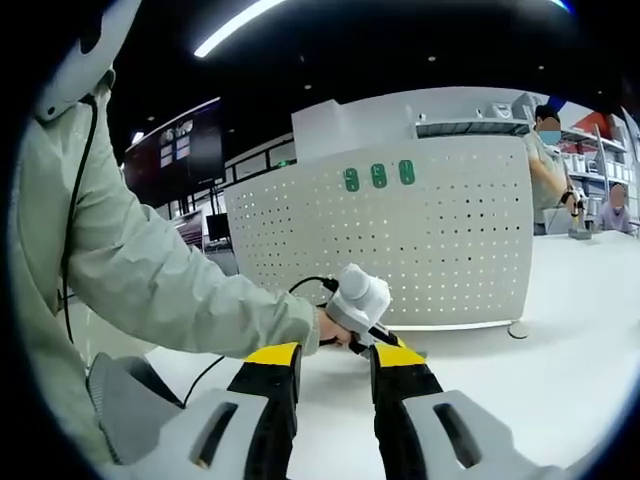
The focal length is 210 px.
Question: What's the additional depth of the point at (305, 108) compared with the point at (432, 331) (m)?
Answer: ~2.31 meters.

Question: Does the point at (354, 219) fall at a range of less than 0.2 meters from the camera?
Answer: No.

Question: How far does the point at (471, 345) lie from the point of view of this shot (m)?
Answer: ~0.30 meters.

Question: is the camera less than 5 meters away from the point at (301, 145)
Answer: Yes.

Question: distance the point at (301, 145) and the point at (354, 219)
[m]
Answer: ~2.85 meters.

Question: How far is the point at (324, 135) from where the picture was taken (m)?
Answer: ~2.67 meters.

